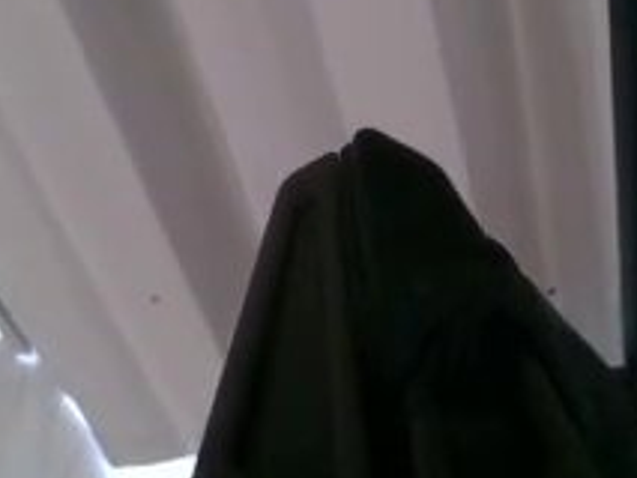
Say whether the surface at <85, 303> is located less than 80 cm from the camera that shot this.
Nope.

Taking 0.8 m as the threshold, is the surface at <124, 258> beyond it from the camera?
Yep.

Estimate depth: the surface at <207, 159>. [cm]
Depth: 111.8 cm.

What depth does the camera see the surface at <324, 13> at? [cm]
93.6 cm from the camera.

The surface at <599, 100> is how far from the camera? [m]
I'd estimate 1.001 m.

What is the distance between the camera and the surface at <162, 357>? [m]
Somewhere near 1.372 m.

